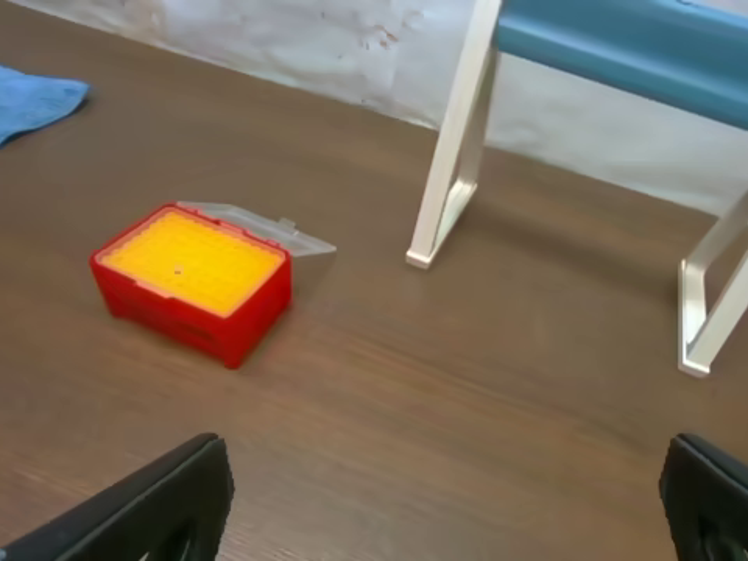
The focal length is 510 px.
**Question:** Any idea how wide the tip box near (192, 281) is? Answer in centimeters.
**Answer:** 13.9 centimeters

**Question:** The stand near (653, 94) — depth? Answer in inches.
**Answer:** 15.8 inches

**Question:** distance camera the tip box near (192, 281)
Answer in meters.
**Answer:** 0.379 meters

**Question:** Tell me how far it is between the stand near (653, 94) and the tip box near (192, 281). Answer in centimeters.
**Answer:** 38.3 centimeters

